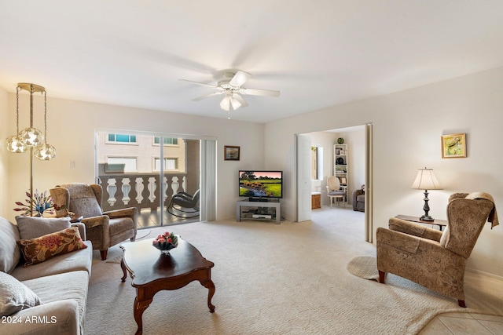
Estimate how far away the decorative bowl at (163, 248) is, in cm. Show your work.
Edges: (152, 244), (177, 245)
Actual span: about 24.6 cm
Span in pixels = sqrt((177 - 152)^2 + (245 - 244)^2) = 25 px
Focal length: about 230 px
Distance = focal length * actual span / span in pixels = 230 * 24.6 / 25 = 226.3 cm
